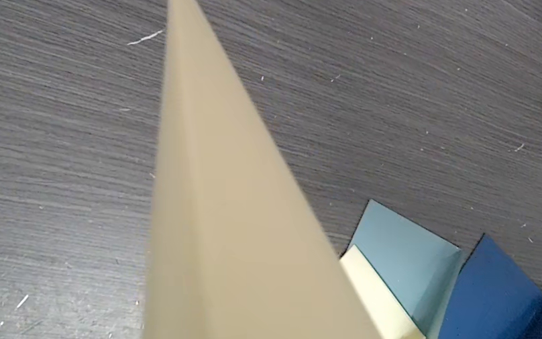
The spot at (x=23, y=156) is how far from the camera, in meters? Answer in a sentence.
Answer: The spot at (x=23, y=156) lies at roughly 0.277 m from the camera.
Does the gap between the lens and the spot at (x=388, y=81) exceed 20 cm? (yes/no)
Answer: yes
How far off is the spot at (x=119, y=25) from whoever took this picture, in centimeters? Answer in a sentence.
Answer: From the viewpoint of this photo, the spot at (x=119, y=25) is 27.8 cm away.
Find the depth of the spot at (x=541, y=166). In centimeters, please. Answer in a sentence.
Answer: In camera coordinates, the spot at (x=541, y=166) has a depth of 43.0 cm.
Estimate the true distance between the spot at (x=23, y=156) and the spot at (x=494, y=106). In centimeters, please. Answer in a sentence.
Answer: The distance separating the spot at (x=23, y=156) and the spot at (x=494, y=106) is roughly 37.2 cm.
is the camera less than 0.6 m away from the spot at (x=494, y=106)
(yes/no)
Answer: yes
